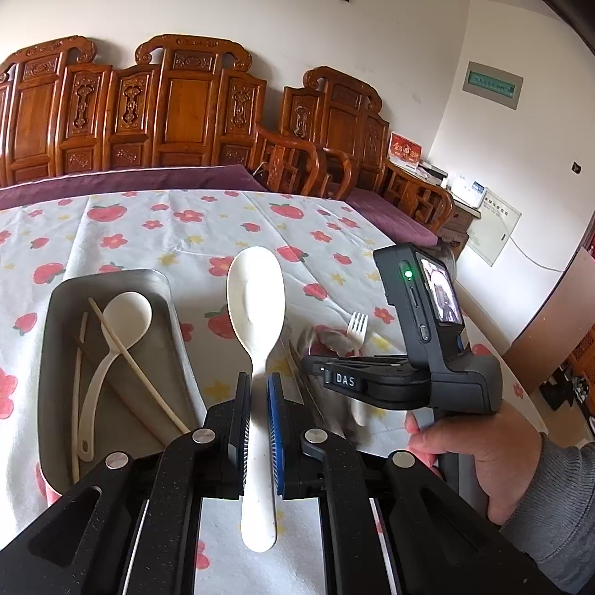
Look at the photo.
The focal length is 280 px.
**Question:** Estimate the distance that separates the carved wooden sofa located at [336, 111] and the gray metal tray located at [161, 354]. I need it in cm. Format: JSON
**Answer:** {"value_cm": 151.1}

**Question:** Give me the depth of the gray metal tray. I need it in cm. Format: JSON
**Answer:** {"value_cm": 26.6}

